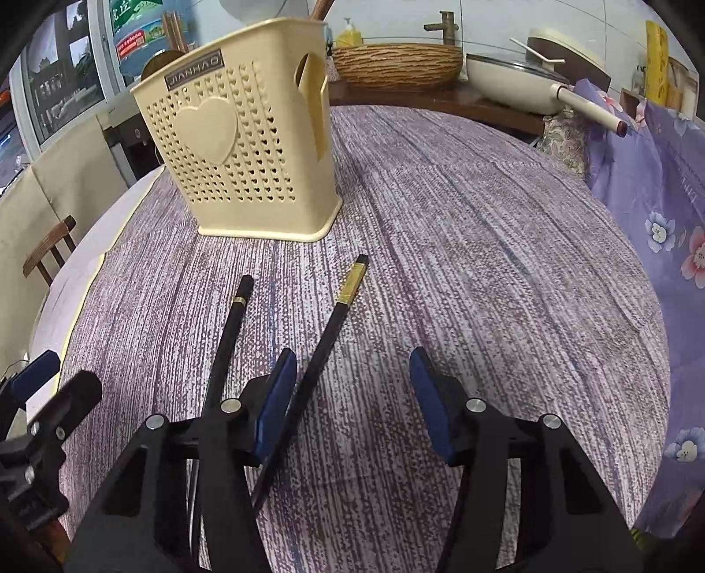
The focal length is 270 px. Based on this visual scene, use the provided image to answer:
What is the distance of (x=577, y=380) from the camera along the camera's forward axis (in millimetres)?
106

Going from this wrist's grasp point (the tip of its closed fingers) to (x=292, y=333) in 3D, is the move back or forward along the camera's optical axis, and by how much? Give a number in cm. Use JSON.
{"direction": "forward", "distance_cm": 2.0}

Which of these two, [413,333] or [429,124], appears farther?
[429,124]

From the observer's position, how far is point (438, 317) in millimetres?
147

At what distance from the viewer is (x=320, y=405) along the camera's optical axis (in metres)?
0.121

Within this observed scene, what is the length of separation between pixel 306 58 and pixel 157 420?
0.182 metres

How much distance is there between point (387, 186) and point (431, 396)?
19.8 centimetres

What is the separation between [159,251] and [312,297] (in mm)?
182

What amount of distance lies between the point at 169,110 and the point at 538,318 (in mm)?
275

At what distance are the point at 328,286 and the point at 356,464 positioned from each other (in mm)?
105

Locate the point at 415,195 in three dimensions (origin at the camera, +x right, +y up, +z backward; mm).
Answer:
(55, 79, -227)

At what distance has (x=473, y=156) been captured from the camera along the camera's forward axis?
0.922 ft

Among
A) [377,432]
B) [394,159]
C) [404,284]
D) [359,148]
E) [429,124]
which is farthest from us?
[429,124]

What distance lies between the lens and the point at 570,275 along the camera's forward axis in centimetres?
15.3

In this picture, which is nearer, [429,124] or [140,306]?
[140,306]

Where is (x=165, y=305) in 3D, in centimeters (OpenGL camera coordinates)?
(-14.5, -1.6, -17.2)

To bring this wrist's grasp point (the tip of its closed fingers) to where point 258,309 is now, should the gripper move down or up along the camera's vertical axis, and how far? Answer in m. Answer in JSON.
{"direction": "up", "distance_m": 0.021}

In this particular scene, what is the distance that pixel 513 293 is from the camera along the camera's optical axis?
15.0 cm

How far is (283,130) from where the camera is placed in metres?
0.132

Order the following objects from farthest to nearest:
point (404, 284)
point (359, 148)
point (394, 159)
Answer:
point (359, 148)
point (394, 159)
point (404, 284)

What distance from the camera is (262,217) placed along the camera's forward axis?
0.194 m

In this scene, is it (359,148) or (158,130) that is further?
(359,148)

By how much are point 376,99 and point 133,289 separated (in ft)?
2.041

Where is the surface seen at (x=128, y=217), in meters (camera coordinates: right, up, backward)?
(-0.334, 0.101, -0.292)

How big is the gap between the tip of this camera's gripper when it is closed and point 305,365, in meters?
0.028

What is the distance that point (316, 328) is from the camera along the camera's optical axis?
5.92 inches

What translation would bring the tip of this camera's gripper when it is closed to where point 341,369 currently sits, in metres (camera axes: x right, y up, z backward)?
(-0.007, -0.006, -0.004)
